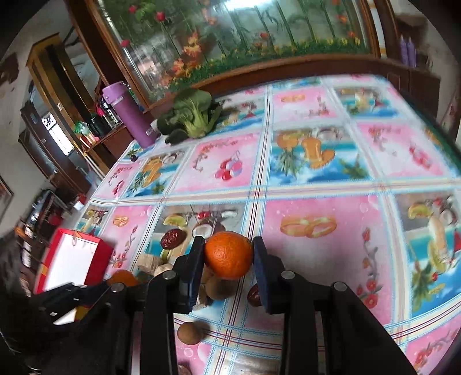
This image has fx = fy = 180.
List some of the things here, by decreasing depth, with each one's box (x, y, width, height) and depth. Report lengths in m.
purple thermos bottle: [102, 82, 57, 66], 0.346 m
green leafy vegetable: [157, 88, 65, 56], 0.322 m
dried red date: [160, 228, 27, 22], 0.185 m
dried red date: [247, 284, 15, 23], 0.123 m

